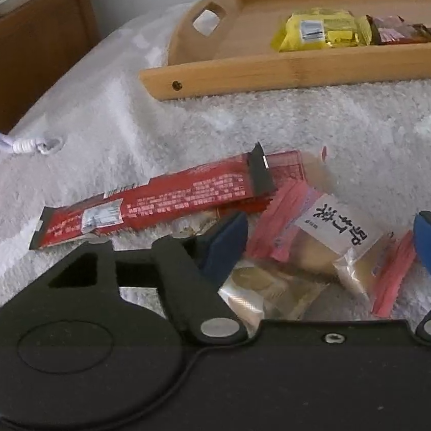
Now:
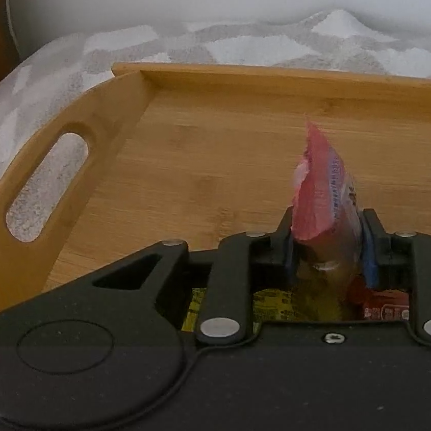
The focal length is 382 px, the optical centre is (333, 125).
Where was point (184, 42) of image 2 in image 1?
out of view
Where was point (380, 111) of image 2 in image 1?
out of view
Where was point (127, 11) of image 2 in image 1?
out of view
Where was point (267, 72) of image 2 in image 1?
out of view
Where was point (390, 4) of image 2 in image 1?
out of view
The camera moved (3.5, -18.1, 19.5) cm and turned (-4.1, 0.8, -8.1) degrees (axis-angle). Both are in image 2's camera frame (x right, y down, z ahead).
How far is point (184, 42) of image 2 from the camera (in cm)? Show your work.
Same point in image 1: out of view, so can't triangulate
Depth ≈ 36.9 cm
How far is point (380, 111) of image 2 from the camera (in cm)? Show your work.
Same point in image 1: out of view, so can't triangulate
Depth ≈ 25.6 cm
